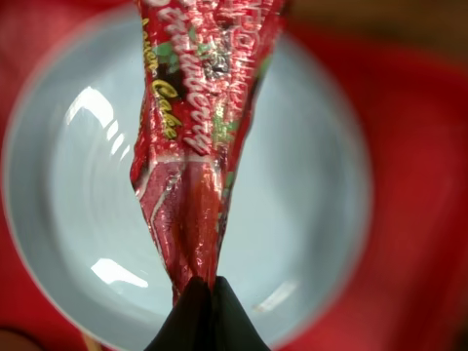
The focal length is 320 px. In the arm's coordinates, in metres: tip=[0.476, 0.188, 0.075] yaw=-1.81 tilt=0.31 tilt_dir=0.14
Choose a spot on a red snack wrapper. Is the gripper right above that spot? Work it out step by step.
Red snack wrapper: at (209, 37)
Spot straight below the gripper: (224, 222)
Offset right in the image ≈ 0.000 m
Offset up in the image ≈ 0.073 m
Image right, in the arm's axes = (cos(yaw), sin(yaw)) = (cos(-1.81), sin(-1.81)) = (-0.237, -0.972)
Image up, in the arm's axes = (-sin(yaw), cos(yaw)) = (0.972, -0.237)
Move = offset right · image right + offset up · image up = 0.000 · (-0.237, -0.972) + 0.073 · (0.972, -0.237) = (0.071, -0.017) m
New position = tip + move = (0.476, 0.188) + (0.071, -0.017) = (0.547, 0.171) m
Length of the move = √(0.071² + (-0.017)²) = 0.073 m
Lined up (within 0.02 m)? 0.073 ≥ 0.02, so no
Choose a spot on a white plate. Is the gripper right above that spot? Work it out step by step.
White plate: at (300, 199)
Spot straight below the gripper: (224, 222)
Offset right in the image ≈ 0.038 m
Offset up in the image ≈ 0.014 m
Image right, in the arm's axes = (cos(yaw), sin(yaw)) = (cos(-1.81), sin(-1.81)) = (-0.237, -0.972)
Image up, in the arm's axes = (-sin(yaw), cos(yaw)) = (0.972, -0.237)
Move = offset right · image right + offset up · image up = 0.038 · (-0.237, -0.972) + 0.014 · (0.972, -0.237) = (0.005, -0.040) m
New position = tip + move = (0.476, 0.188) + (0.005, -0.040) = (0.481, 0.148) m
Length of the move = √(0.005² + (-0.040)²) = 0.040 m
Lined up (within 0.02 m)? 0.040 ≥ 0.02, so no
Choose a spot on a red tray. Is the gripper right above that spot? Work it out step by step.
Red tray: at (435, 121)
Spot straight below the gripper: (224, 222)
Offset right in the image ≈ 0.096 m
Offset up in the image ≈ 0.052 m
Image right, in the arm's axes = (cos(yaw), sin(yaw)) = (cos(-1.81), sin(-1.81)) = (-0.237, -0.972)
Image up, in the arm's axes = (-sin(yaw), cos(yaw)) = (0.972, -0.237)
Move = offset right · image right + offset up · image up = 0.096 · (-0.237, -0.972) + 0.052 · (0.972, -0.237) = (0.028, -0.106) m
New position = tip + move = (0.476, 0.188) + (0.028, -0.106) = (0.504, 0.082) m
Length of the move = √(0.028² + (-0.106)²) = 0.110 m
Lined up (within 0.02 m)? 0.110 ≥ 0.02, so no
